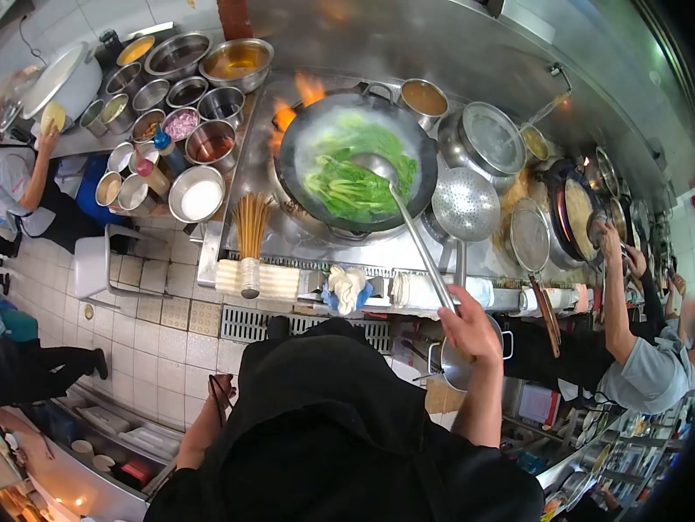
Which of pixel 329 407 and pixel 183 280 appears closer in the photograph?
pixel 329 407

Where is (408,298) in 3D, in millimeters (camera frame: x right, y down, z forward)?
(161, 98, 693)

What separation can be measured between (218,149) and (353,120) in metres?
0.433

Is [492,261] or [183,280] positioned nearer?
[492,261]

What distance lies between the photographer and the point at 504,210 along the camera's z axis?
3.054ft

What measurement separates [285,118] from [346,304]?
1.717ft

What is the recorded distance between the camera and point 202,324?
1.363 metres

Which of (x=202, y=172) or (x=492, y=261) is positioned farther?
(x=492, y=261)

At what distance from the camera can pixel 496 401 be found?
378 mm

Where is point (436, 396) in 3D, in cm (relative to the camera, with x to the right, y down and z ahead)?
(56.5, 84.3, 145.5)

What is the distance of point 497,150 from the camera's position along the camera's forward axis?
2.660ft

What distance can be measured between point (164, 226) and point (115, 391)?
123.6cm

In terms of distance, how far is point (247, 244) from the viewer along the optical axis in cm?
67.4

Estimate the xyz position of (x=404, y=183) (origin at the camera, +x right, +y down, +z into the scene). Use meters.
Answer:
(0.165, -0.220, 0.737)

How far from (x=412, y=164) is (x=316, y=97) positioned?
351mm

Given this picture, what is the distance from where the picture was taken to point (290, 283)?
2.293ft

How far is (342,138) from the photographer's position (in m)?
0.723

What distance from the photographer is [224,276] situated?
26.62 inches

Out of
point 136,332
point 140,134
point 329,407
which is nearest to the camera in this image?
point 329,407

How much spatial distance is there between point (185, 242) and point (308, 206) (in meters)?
1.128

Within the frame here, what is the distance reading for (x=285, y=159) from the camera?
66.2cm

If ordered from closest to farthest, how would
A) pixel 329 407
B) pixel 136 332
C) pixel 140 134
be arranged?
pixel 329 407
pixel 140 134
pixel 136 332

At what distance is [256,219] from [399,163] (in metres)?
0.443
